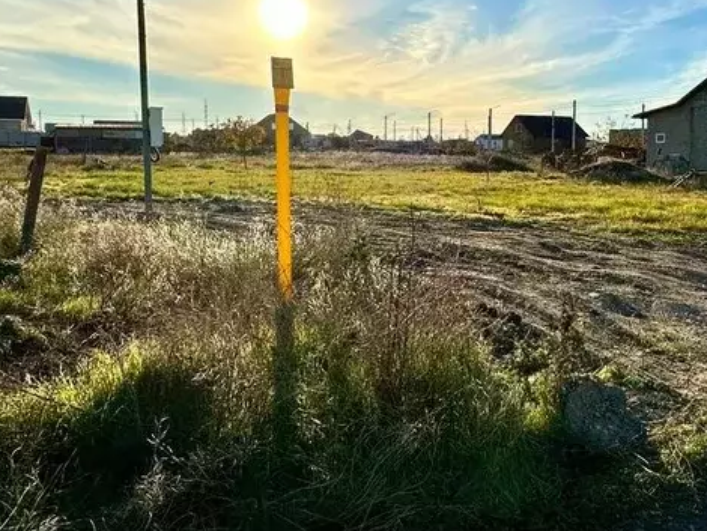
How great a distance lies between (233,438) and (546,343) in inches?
113

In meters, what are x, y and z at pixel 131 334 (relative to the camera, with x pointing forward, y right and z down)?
(5.15, -1.50, 0.45)

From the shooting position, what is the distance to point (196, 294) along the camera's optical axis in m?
5.18

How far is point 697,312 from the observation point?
20.1ft

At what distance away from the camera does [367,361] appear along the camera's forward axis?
3.72 meters

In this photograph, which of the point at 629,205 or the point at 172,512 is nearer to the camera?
the point at 172,512

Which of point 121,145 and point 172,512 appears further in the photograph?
point 121,145

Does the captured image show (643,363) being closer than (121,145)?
Yes

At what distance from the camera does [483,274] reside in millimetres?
8067

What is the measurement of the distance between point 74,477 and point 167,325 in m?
1.00

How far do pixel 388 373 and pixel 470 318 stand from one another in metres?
1.19

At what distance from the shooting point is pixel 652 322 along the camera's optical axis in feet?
19.1

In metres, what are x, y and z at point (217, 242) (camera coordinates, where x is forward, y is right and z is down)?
(7.08, -1.29, -0.26)

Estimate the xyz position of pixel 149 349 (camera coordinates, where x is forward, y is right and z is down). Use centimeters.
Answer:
(387, -103, 42)

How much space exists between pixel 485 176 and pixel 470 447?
81.9 feet

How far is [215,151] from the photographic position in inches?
2058

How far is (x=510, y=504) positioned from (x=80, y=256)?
17.6 feet

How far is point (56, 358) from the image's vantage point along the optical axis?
189 inches

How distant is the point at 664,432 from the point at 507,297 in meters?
3.47

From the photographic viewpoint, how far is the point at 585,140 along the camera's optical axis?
51.8 m

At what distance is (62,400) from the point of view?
369 centimetres

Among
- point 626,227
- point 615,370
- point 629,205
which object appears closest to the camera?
point 615,370

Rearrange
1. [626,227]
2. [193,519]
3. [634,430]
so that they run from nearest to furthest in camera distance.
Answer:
[193,519]
[634,430]
[626,227]
